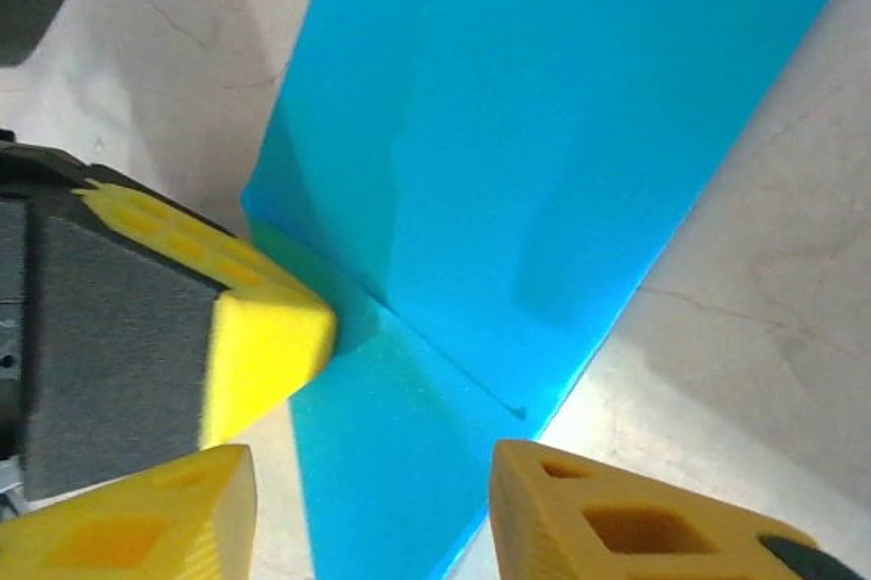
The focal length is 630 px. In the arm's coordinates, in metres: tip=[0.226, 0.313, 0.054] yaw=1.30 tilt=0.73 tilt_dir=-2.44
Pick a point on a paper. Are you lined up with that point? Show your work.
Paper: pixel (543, 144)
Spot straight below the gripper: (494, 399)
Error right in the picture ≈ 0.011 m
Error up in the picture ≈ 0.051 m
Picture right, in the arm's axes = (cos(yaw), sin(yaw)) = (cos(1.30), sin(1.30)) = (0.267, 0.964)
Picture up, in the arm's axes = (-sin(yaw), cos(yaw)) = (-0.964, 0.267)
Move = error right * picture right + error up * picture up = 0.011 * (0.267, 0.964) + 0.051 * (-0.964, 0.267) = (-0.046, 0.024) m
New position = tip + move = (0.226, 0.313) + (-0.046, 0.024) = (0.180, 0.337) m
Length of the move = sqrt((-0.046)^2 + 0.024^2) = 0.052 m
Lined up (within 0.02 m)? 0.052 >= 0.02, so no
